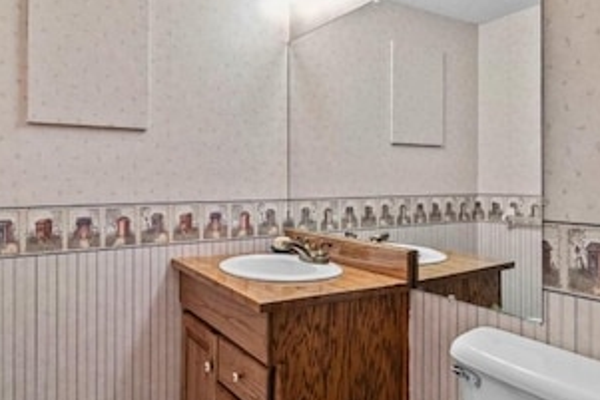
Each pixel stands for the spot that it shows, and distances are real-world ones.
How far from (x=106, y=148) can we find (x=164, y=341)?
0.82m

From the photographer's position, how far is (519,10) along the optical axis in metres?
1.24

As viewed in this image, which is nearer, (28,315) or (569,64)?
(569,64)

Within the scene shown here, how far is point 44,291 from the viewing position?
177 centimetres

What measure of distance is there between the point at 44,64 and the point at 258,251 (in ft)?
3.71

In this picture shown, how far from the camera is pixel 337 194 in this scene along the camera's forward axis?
205 cm

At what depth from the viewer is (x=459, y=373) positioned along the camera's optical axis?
117cm

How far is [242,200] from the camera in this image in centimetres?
216

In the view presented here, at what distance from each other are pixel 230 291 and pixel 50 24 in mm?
1143

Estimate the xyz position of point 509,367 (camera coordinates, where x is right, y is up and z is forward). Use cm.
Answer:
(43, -34, 104)

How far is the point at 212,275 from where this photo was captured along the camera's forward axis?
1715 mm

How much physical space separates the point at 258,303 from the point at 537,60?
96 centimetres

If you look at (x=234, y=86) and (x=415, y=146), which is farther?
(x=234, y=86)

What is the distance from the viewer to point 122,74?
6.05 feet

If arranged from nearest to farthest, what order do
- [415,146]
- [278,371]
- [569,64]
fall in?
[569,64] < [278,371] < [415,146]

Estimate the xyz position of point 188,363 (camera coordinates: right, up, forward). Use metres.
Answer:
(-0.45, -0.64, 1.99)

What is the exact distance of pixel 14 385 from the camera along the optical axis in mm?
1747

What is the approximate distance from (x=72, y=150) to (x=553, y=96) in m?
1.59

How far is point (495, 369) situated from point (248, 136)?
143cm

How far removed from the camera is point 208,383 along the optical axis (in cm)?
179

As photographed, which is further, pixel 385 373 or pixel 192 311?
pixel 192 311

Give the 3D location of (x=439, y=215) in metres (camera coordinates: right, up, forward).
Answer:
(0.45, -0.04, 1.57)

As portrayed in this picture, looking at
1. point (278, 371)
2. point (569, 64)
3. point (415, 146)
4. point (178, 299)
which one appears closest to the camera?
point (569, 64)
